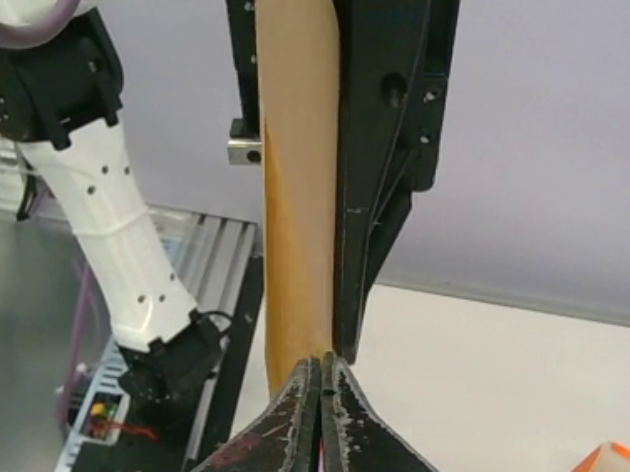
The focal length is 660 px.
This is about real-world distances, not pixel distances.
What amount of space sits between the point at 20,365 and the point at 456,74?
0.58 m

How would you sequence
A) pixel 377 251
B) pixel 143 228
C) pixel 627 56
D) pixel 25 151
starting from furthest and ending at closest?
pixel 627 56 > pixel 143 228 > pixel 25 151 > pixel 377 251

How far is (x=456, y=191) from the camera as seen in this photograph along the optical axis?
2.773 ft

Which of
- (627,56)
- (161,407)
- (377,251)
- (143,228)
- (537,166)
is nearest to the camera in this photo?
(377,251)

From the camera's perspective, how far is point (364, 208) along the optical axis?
0.636ft

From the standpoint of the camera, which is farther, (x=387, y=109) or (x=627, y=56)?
(x=627, y=56)

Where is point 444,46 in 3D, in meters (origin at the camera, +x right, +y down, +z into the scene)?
(0.044, -0.064, 0.224)

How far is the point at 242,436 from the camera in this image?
3.80 inches

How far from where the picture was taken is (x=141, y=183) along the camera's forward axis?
0.91 metres

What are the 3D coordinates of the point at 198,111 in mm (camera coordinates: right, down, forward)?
(-141, -151, 818)

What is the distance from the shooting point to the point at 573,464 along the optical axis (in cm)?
70.5

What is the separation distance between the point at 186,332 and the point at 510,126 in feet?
1.46

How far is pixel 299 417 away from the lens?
0.10 meters

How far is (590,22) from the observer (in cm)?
68.3

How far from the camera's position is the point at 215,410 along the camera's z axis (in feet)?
2.32

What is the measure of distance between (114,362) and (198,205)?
270 mm

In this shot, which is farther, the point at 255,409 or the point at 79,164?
the point at 255,409

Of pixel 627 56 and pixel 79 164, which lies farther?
pixel 627 56

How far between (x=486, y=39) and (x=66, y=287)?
1.849 ft

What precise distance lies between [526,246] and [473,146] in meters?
0.18

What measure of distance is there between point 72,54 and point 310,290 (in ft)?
1.26

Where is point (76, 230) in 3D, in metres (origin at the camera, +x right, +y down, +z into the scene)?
(-0.192, -0.004, 0.537)

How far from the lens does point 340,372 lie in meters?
0.13
